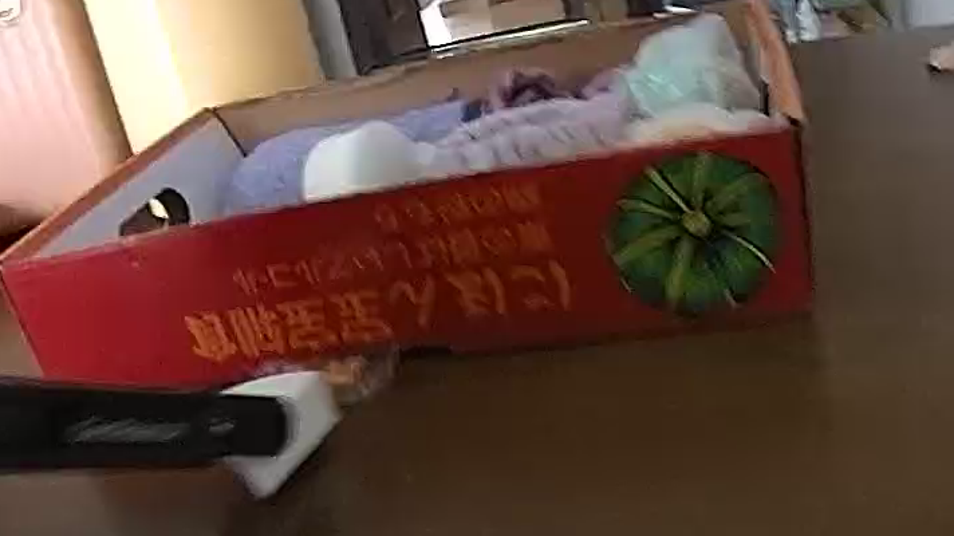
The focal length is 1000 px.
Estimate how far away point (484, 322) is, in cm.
34.9
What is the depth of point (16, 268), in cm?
36.6
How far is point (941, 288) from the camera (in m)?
0.329
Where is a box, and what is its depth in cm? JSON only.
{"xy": [127, 290], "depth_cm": 36.1}
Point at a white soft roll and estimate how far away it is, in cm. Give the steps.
Position in the image: (373, 157)
Opposite edges: (304, 169), (416, 148)
Size in the image = √((416 − 304)² + (169 − 148)²) = 114 px
Actual size ≈ 5.3 cm
Depth = focal length × actual size ÷ size in the image = 1000 × 5.3 ÷ 114 = 46.5 cm
